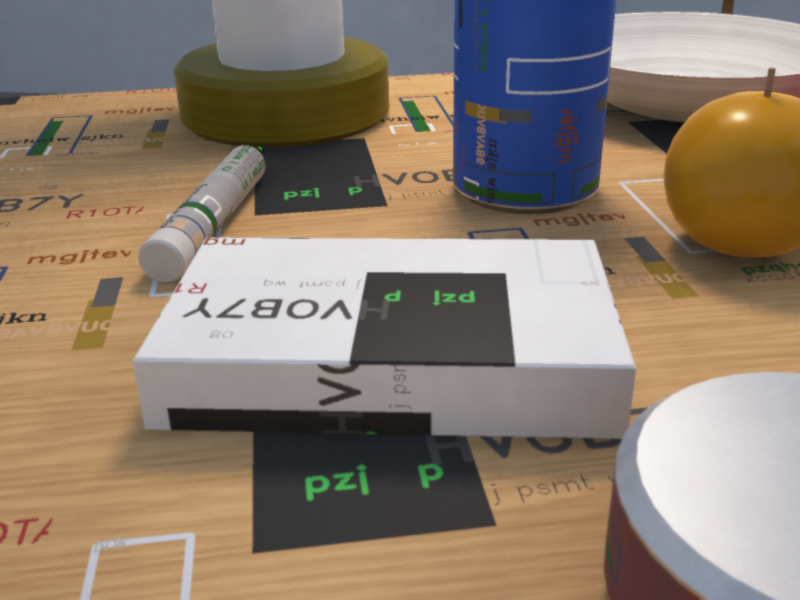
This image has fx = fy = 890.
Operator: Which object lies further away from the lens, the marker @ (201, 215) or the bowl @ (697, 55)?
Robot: the bowl
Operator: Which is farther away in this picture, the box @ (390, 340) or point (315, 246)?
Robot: point (315, 246)
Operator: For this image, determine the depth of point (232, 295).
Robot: 0.272 metres
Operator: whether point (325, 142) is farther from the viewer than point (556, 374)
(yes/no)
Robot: yes
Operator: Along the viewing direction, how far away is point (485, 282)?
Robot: 0.276 metres
